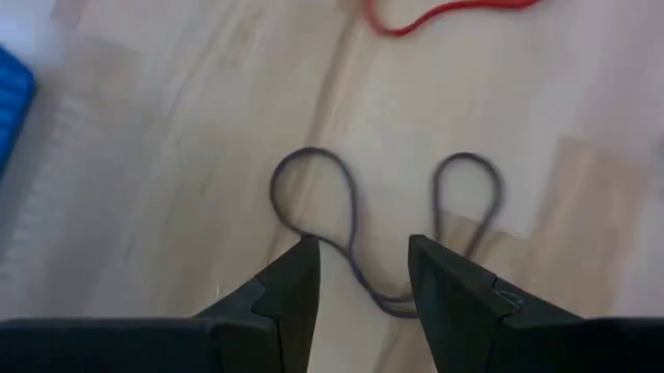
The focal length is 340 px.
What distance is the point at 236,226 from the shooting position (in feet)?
0.446

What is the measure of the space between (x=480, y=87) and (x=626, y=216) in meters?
0.083

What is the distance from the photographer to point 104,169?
5.30 inches

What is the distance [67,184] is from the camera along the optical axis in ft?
0.439

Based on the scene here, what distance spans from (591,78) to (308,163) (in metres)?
0.129

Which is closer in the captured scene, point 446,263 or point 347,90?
point 446,263

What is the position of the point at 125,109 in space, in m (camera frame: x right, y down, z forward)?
(-0.086, -0.033, 0.136)

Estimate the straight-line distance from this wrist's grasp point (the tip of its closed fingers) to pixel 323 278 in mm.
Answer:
35

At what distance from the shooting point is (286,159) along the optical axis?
13.8 cm

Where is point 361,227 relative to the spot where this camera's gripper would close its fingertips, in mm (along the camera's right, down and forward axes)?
(1, -4, 28)

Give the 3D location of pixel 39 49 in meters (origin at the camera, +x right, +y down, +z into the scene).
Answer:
(-0.120, -0.057, 0.136)

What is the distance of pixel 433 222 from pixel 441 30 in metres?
0.082

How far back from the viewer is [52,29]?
0.136 m

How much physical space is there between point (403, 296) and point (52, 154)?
0.153 metres

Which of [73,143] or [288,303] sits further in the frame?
[73,143]

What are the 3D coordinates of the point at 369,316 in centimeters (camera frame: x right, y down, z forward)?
(1.4, 5.2, 13.7)

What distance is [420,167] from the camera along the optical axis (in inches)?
5.52

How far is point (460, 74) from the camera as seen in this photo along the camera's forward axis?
0.143 m

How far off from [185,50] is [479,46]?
124mm

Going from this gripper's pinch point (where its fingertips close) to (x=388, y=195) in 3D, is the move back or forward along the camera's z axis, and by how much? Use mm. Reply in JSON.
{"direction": "forward", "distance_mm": 29}

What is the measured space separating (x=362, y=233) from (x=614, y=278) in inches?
4.31

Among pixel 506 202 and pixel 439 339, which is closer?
pixel 439 339

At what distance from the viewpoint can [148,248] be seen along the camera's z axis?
0.440 ft

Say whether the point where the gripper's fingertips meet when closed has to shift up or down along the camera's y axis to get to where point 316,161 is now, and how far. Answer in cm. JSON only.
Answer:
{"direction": "up", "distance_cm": 3.1}

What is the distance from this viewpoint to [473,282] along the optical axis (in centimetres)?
7.2
